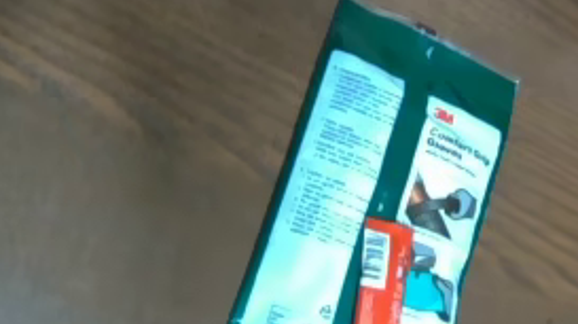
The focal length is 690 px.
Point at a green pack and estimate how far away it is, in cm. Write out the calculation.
Position in the image: (407, 109)
Opposite edges: (257, 243), (457, 306)
Size in pixels = √((457 - 257)² + (306 - 243)²) = 210 px
Actual size ≈ 12.9 cm
Depth = focal length · actual size / size in pixels = 690 · 12.9 / 210 = 42.4 cm
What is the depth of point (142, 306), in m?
0.365
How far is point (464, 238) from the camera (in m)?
0.432
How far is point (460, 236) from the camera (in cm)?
43.1
